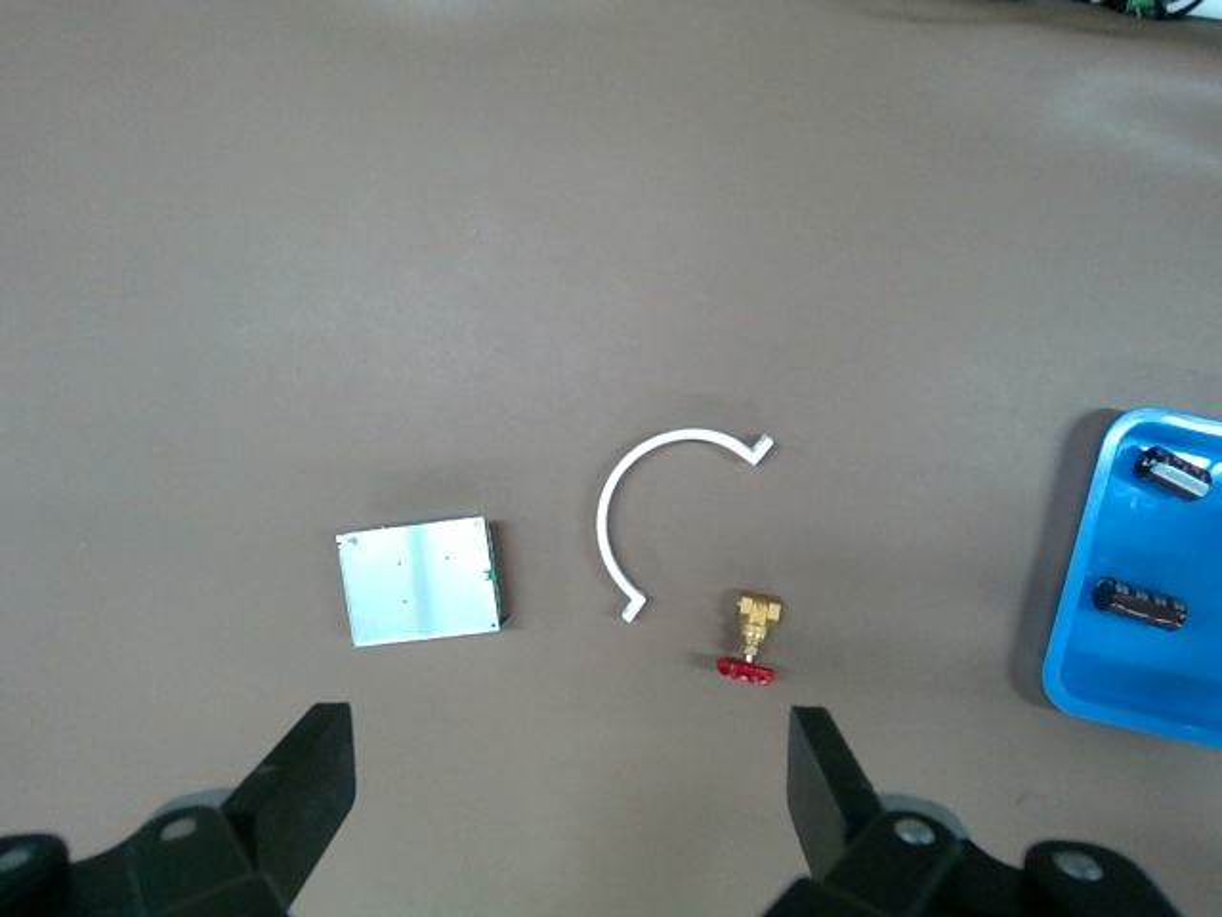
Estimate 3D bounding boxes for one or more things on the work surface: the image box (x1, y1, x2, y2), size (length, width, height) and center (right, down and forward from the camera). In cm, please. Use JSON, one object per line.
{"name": "white curved plastic part", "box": [596, 428, 775, 623], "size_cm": [19.4, 9.2, 2.2], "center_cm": [4.2, 3.4, 64.0]}

